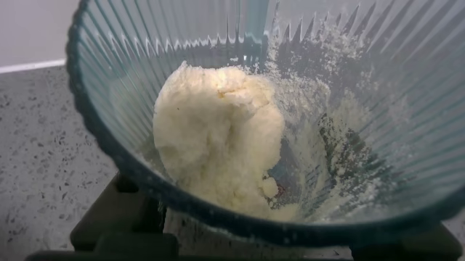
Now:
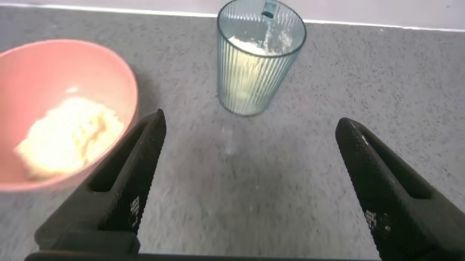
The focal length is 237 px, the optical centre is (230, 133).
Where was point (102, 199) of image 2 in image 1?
on the gripper
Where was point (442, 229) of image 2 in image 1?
on the gripper
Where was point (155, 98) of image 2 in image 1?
out of view
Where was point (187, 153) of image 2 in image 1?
out of view
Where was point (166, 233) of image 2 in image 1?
out of view
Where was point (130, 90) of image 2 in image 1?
out of view
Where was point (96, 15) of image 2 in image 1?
out of view
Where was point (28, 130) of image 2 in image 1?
out of view
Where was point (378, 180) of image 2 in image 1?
on the gripper
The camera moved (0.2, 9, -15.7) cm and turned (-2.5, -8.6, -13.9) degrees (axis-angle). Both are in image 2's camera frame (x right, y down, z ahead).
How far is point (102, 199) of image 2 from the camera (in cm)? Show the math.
In image 1: it moves with the camera, so can't triangulate
Depth ≈ 6.8 cm
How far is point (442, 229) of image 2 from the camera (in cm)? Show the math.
In image 1: it moves with the camera, so can't triangulate
Depth ≈ 6.3 cm
